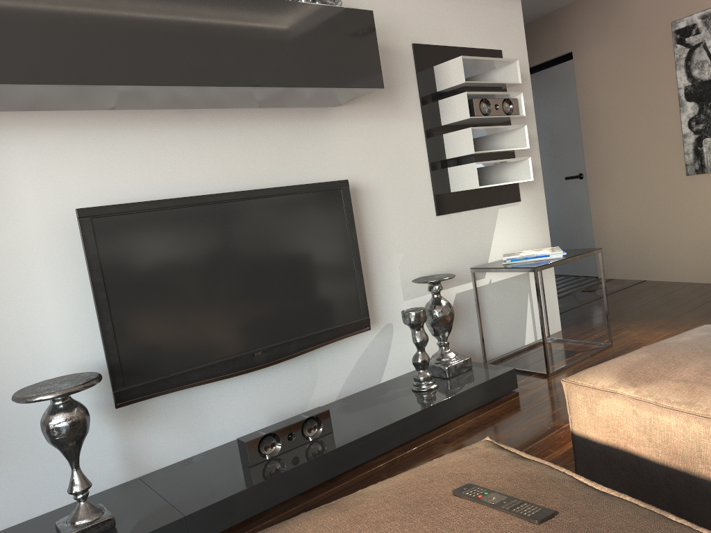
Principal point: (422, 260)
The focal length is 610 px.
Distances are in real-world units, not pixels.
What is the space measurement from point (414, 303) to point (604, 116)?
310 cm

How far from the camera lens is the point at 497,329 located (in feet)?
11.7

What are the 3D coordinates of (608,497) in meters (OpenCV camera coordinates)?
(0.34, 0.44, 1.13)

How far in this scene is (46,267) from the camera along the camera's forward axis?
2086mm

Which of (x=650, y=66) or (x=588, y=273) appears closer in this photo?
(x=650, y=66)

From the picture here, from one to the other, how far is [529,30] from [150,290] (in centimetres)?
484

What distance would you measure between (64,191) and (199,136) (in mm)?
541

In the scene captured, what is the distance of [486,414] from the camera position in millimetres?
2688

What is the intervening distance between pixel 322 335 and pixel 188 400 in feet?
1.92

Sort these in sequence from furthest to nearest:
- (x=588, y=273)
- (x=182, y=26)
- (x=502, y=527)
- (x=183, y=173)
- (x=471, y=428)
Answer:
(x=588, y=273)
(x=471, y=428)
(x=183, y=173)
(x=182, y=26)
(x=502, y=527)

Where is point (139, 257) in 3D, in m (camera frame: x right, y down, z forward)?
(-1.00, -0.01, 2.15)

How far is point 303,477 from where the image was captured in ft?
7.13

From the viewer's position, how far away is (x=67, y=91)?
6.13ft

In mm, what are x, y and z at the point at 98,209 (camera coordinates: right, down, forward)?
(-1097, -171, 2066)

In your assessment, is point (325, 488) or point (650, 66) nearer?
point (325, 488)

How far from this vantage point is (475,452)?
140 centimetres

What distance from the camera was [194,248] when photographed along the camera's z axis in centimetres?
228

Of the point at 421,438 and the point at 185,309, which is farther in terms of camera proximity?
the point at 421,438

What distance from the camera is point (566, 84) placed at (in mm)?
5707

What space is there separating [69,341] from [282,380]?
2.79ft

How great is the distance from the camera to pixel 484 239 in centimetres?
352

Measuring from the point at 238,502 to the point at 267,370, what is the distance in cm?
68

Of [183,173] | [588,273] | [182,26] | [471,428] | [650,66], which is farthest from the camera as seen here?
[588,273]
